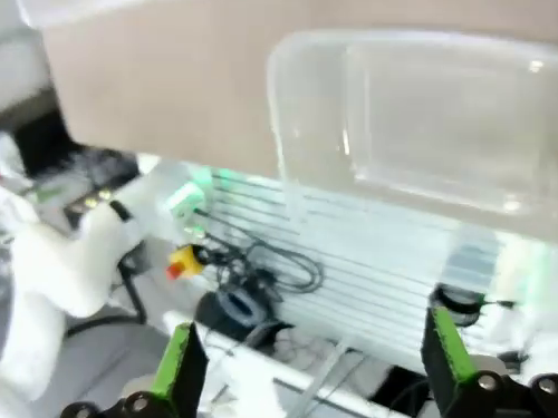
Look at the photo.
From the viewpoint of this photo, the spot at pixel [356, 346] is 856 millimeters away.
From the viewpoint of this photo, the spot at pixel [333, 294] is 815 millimeters away.
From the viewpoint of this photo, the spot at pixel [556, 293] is 426 millimeters away.
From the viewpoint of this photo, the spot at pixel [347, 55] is 392 millimeters away.
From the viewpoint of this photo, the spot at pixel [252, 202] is 811 millimeters away.
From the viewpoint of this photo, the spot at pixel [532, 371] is 357 millimeters away.
